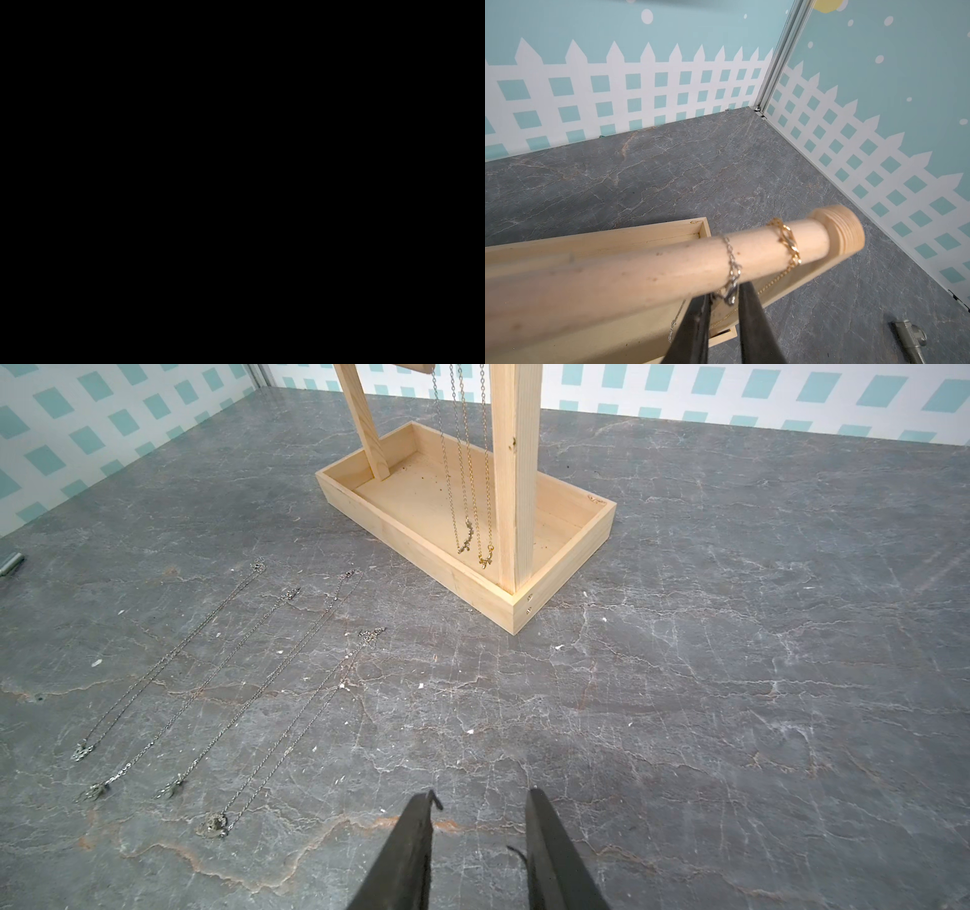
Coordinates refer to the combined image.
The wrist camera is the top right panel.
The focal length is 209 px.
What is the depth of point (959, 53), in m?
0.368
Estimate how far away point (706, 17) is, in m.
0.423
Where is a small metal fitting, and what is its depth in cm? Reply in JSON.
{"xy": [908, 336], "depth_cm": 31.7}
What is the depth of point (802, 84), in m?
0.607
